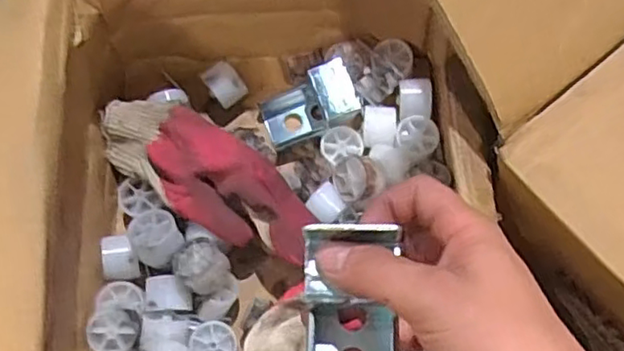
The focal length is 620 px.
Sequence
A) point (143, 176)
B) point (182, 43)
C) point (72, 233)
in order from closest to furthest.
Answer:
point (72, 233) < point (143, 176) < point (182, 43)

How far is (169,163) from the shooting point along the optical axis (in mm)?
458

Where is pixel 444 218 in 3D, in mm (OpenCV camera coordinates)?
(62, 20, 292)

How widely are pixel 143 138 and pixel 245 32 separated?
0.409ft

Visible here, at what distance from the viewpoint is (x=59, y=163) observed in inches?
15.97

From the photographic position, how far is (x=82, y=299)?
0.443 m

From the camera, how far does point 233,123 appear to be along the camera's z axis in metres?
0.538

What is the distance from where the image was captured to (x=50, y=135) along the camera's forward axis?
0.393 metres

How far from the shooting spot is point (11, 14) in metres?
0.424

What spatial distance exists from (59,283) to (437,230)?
0.829 ft

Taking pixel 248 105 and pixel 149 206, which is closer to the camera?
pixel 149 206

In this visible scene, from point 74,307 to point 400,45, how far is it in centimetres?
32.9

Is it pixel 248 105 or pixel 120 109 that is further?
pixel 248 105

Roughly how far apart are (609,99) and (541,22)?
6.6cm

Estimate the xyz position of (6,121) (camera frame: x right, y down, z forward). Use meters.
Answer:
(-0.194, -0.035, 0.394)

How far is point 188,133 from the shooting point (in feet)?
1.532

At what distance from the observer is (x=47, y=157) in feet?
1.272

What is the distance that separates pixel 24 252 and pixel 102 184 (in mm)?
126

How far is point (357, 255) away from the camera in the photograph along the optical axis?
27.9 cm

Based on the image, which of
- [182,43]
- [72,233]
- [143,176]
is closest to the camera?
[72,233]

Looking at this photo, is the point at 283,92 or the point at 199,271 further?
the point at 283,92

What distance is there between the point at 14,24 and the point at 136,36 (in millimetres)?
112

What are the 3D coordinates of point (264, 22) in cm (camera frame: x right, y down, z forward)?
(-4.0, -12.8, 51.6)
